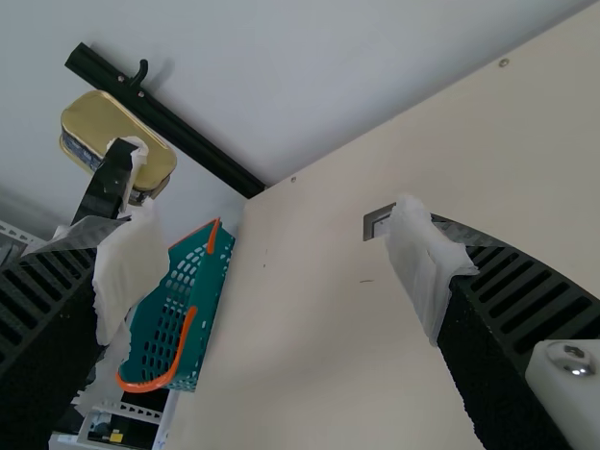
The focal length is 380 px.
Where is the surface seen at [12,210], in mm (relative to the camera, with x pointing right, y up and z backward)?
(-973, 50, -1260)

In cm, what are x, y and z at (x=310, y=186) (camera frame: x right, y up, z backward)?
(2.0, 7.9, -77.0)

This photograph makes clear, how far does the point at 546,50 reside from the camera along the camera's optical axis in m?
0.52

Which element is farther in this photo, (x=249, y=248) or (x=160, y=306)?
(x=160, y=306)

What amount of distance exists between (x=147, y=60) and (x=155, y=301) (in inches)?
22.45

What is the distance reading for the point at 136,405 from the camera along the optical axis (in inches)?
37.66

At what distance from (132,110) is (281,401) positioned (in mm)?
642

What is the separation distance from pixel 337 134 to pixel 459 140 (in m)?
0.30

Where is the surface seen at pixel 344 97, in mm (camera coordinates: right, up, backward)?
(86, 244, -725)

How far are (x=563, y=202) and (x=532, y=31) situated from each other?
334mm

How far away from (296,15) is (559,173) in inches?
18.09

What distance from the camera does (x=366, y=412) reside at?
1.435 ft

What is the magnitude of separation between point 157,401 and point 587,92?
3.566 feet

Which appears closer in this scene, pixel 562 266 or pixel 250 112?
pixel 562 266

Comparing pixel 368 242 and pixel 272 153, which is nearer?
pixel 368 242

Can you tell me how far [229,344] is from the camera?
692 millimetres

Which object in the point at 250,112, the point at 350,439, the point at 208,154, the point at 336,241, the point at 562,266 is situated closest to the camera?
the point at 562,266

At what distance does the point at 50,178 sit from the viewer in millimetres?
1084

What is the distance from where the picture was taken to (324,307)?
57.2cm

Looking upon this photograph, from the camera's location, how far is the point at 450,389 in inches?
15.18

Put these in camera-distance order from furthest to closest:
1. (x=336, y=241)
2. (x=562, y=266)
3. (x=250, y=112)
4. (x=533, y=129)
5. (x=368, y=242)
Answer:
(x=250, y=112), (x=336, y=241), (x=368, y=242), (x=533, y=129), (x=562, y=266)

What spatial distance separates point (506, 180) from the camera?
0.46 meters

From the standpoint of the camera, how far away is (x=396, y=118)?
2.222 feet
